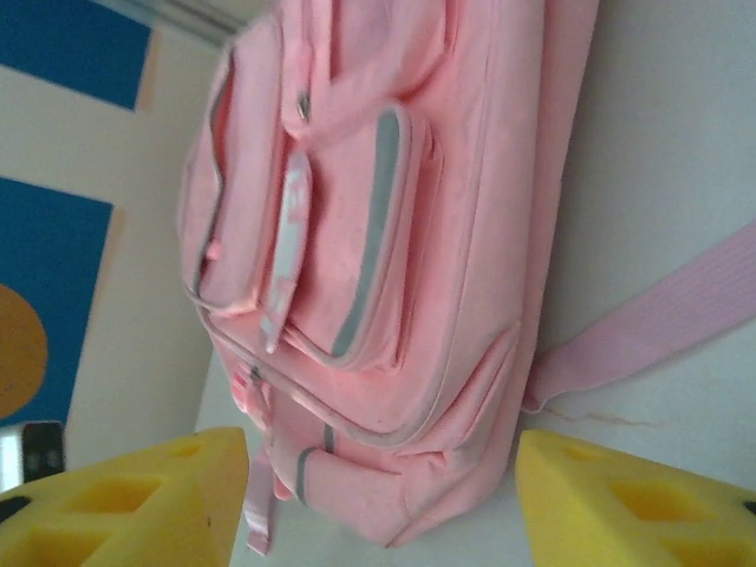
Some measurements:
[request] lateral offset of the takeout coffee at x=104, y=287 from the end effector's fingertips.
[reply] I can't see the takeout coffee here.
[request] lateral delta fingertips to the strap at x=662, y=319
[reply] Looks like 4.0 in right.
